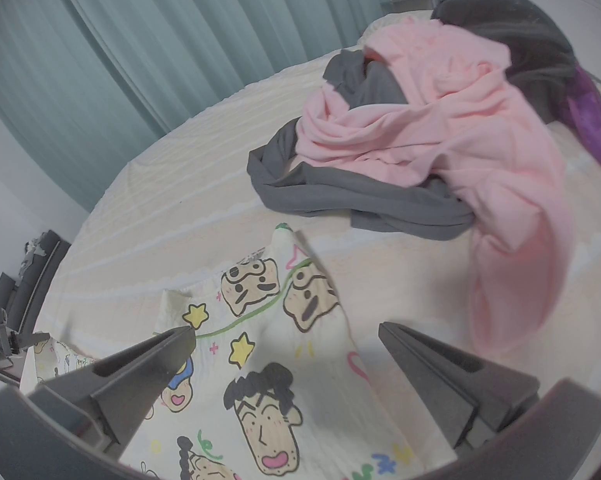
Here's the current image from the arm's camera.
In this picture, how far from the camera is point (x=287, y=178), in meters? 0.168
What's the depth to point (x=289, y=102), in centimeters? 37.3
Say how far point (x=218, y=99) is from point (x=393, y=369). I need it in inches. 54.0
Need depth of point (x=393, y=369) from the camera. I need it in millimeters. 92
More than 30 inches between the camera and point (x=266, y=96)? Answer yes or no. No.
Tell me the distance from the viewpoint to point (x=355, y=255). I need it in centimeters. 13.9
